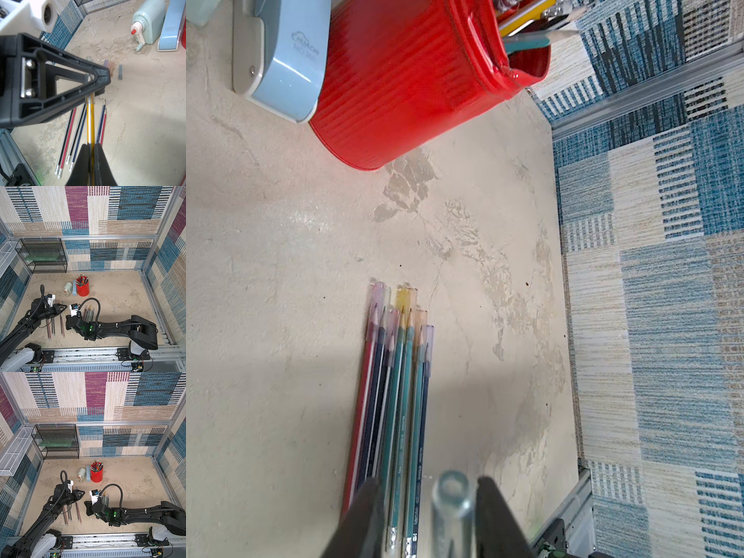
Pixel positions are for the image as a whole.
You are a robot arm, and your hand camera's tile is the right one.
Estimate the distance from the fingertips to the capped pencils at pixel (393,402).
19.1 centimeters
